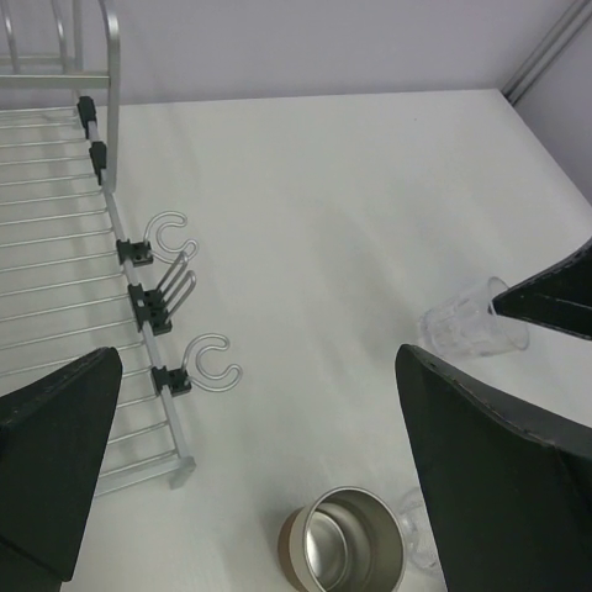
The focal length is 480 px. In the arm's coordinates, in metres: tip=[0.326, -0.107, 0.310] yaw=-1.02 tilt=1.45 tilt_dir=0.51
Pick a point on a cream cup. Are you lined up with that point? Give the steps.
Cream cup: pixel (345, 543)
Where the gripper would land if it went straight down: (166, 512)
Offset right in the picture ≈ 0.146 m
Offset up in the picture ≈ -0.020 m
Picture right, in the arm's axes = (cos(yaw), sin(yaw)) = (cos(-1.02), sin(-1.02)) = (0.523, -0.852)
Picture up, in the arm's axes = (-sin(yaw), cos(yaw)) = (0.852, 0.523)
Move = offset right × picture right + offset up × picture up = 0.146 × (0.523, -0.852) + (-0.020) × (0.852, 0.523) = (0.059, -0.135) m
New position = tip + move = (0.326, -0.107) + (0.059, -0.135) = (0.385, -0.242) m
Length of the move = √(0.059² + (-0.135)²) = 0.147 m
Lined up (within 0.02 m)? 0.147 ≥ 0.02, so no
